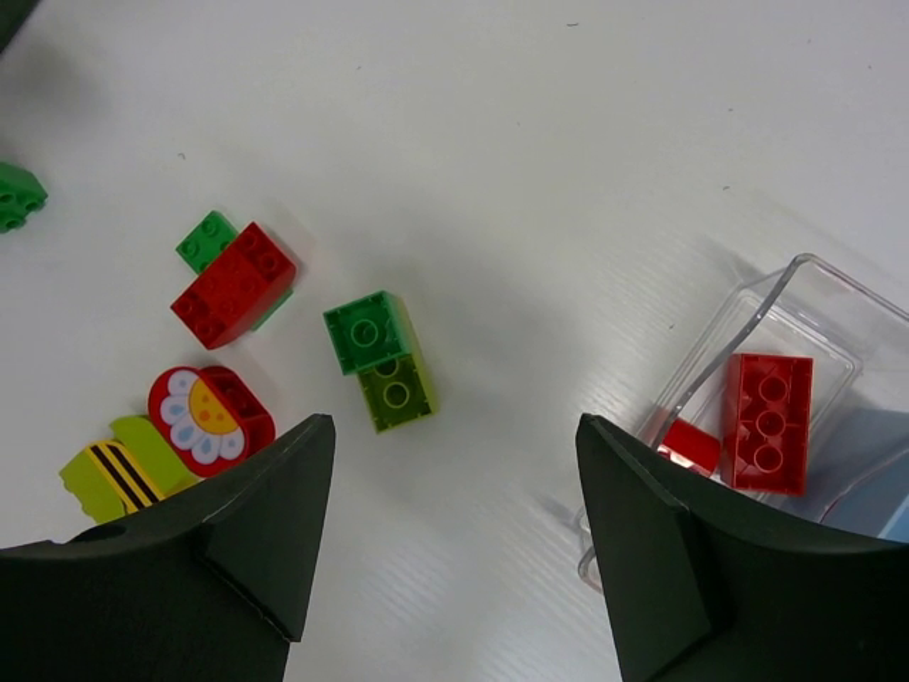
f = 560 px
Length of the red block @ (769, 387)? Answer in centimeters. About 6.3 cm
Checking: how far is the green brick @ (371, 333) from my camera right now? Answer in centimeters. About 26.9 cm
